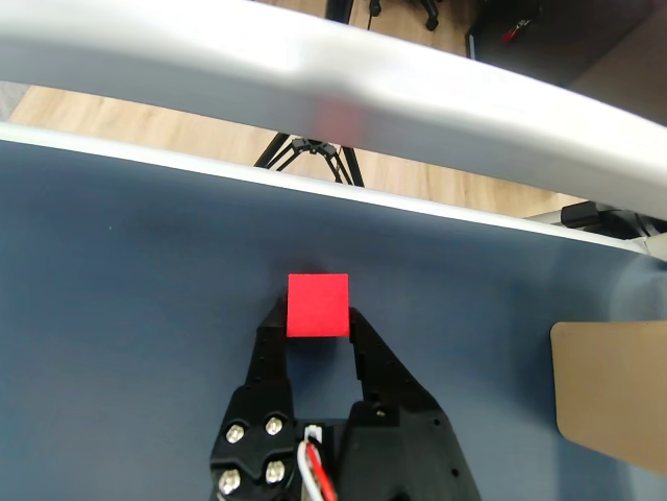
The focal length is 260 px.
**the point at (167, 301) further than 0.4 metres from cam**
no

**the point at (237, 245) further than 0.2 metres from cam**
no

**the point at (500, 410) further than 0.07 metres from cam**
yes

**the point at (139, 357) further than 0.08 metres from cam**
yes

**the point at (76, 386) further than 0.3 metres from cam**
no

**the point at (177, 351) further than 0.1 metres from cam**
yes

